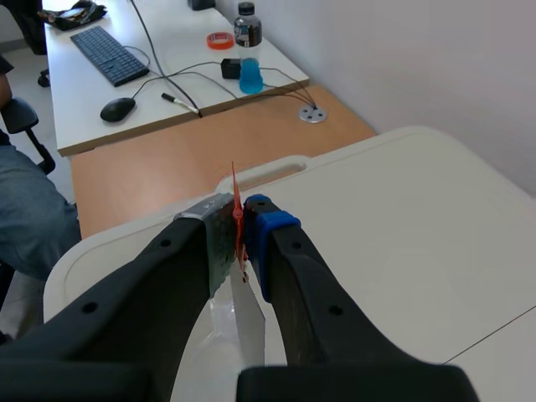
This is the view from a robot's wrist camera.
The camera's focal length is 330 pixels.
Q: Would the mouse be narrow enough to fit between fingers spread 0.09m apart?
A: yes
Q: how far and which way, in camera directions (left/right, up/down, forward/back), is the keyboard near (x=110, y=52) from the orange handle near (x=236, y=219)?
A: 0.522m left, 0.493m up, 0.943m forward
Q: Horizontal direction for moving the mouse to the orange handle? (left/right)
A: right
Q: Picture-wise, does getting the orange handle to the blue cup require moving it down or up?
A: up
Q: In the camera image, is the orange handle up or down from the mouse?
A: down
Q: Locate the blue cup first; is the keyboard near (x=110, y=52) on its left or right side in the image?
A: left
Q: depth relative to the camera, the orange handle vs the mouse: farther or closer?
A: closer
